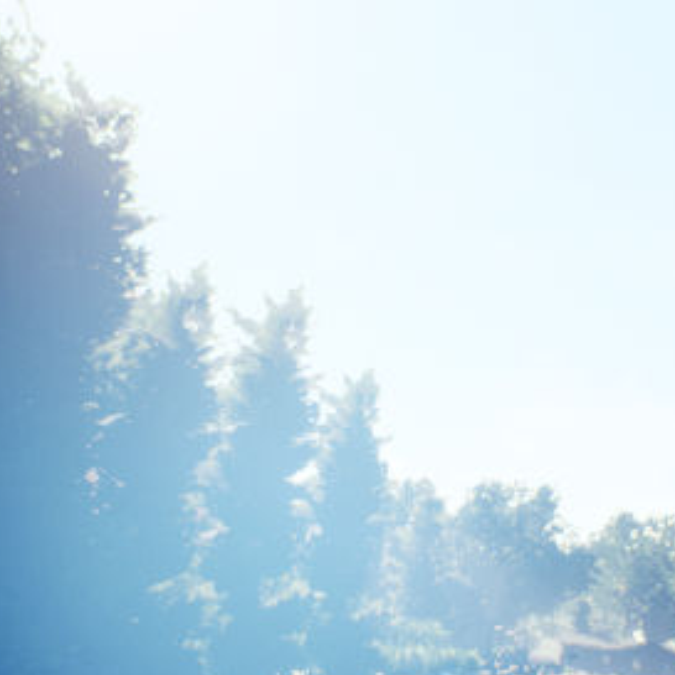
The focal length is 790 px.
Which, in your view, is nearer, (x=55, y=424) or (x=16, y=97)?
(x=55, y=424)

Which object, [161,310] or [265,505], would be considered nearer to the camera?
[161,310]

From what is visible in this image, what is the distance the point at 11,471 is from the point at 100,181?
5.21m

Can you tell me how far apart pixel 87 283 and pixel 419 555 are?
203ft

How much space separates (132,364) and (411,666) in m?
22.2

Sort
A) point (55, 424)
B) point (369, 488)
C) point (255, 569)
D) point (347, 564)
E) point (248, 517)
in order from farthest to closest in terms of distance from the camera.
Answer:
point (369, 488) → point (347, 564) → point (248, 517) → point (255, 569) → point (55, 424)

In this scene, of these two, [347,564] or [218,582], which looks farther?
[347,564]

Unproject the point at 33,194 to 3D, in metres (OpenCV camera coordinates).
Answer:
(-4.98, -2.25, 13.46)

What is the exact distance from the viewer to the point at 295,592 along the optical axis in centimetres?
1871

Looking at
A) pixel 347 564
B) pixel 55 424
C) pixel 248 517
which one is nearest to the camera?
pixel 55 424

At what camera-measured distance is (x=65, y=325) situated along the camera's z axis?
12.5 metres

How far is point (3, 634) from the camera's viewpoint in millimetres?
10540

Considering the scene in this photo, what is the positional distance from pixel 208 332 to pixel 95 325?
172 inches

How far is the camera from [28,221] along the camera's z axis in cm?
1279

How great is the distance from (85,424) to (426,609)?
58.4 m

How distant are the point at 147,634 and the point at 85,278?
21.3ft

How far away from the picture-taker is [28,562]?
11409 millimetres

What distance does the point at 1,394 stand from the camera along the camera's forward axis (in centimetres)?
1207

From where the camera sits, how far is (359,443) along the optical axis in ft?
83.4

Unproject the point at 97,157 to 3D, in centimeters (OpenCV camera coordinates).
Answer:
(-402, -292, 1384)

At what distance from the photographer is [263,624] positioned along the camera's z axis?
56.4 ft

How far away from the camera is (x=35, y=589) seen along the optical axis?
11.5 metres

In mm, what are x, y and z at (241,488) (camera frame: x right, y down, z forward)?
(-2391, 3844, 19398)
